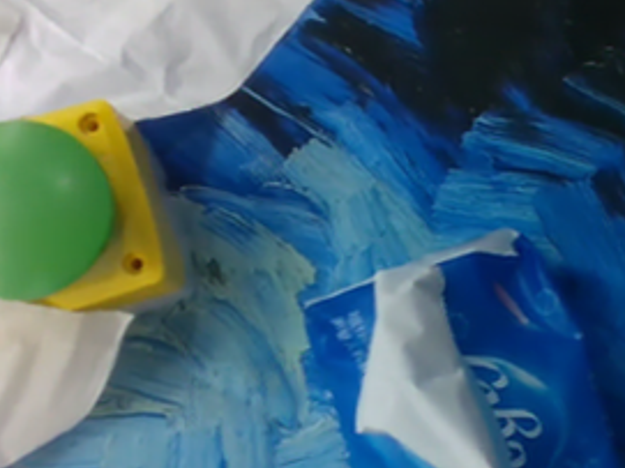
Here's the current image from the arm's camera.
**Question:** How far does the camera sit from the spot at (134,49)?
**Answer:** 0.452m

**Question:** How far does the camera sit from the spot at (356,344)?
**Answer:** 0.383m

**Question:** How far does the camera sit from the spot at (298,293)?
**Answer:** 0.433m

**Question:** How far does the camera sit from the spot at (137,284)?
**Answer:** 0.375m

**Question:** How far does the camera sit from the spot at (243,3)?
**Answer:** 0.454m

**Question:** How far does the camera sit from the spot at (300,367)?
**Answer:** 0.428m

